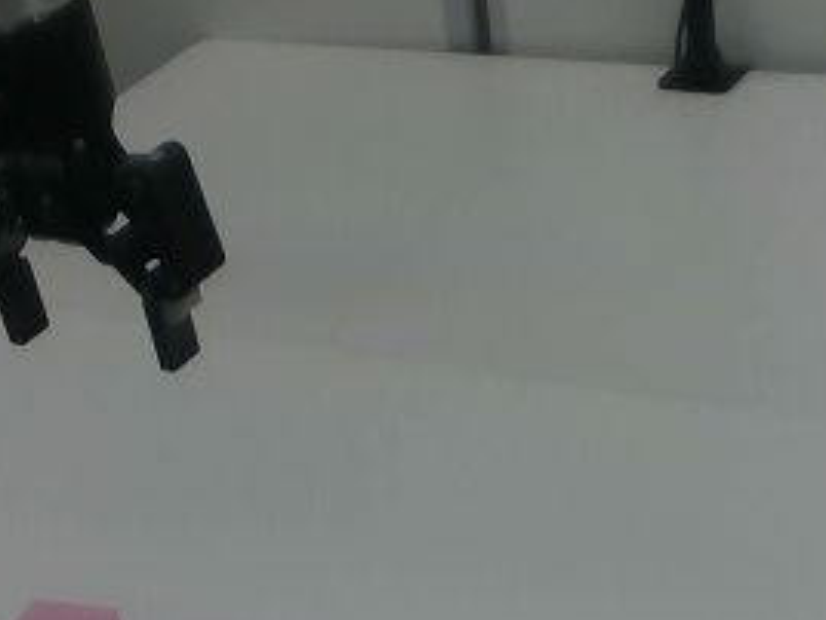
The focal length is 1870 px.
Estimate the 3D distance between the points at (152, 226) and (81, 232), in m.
0.038
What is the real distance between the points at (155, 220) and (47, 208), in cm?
5.3
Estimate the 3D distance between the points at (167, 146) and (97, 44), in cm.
5.2
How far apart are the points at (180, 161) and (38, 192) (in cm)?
6.4
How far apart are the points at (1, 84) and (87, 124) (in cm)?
4.0
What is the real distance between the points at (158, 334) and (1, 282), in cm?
9.2
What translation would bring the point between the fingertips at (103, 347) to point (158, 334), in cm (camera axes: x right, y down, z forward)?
3.2, -0.3, -4.2
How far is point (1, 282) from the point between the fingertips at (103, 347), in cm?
5.5
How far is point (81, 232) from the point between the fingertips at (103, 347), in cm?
7.8
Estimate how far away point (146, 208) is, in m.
0.778
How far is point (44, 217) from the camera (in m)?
0.816
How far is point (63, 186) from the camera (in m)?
0.799
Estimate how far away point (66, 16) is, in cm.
76.9
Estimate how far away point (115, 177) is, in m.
0.789
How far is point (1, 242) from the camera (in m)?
0.838
